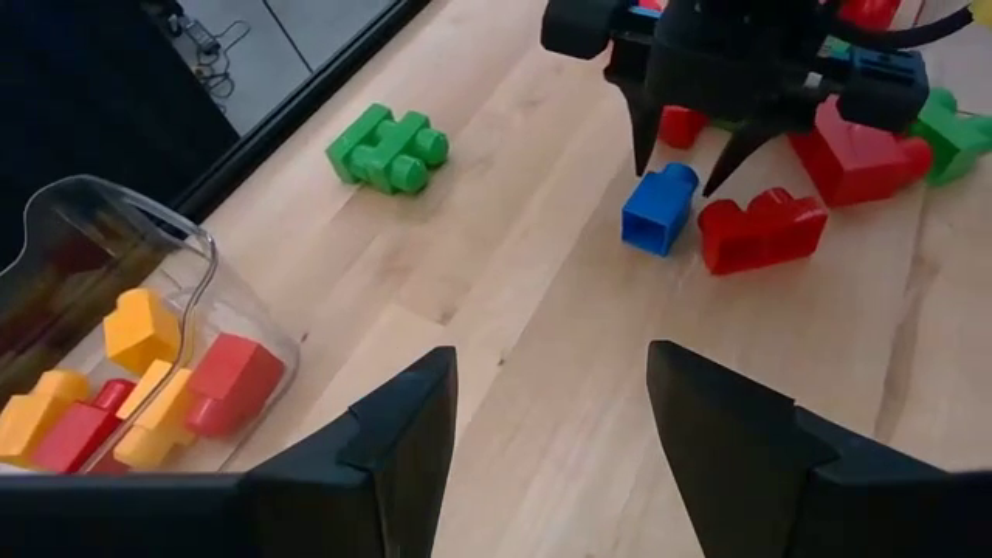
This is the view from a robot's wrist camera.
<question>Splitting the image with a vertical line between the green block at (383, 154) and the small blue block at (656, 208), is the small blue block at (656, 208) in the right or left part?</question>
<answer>Right.</answer>
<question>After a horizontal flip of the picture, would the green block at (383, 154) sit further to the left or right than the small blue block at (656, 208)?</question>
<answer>Right.</answer>
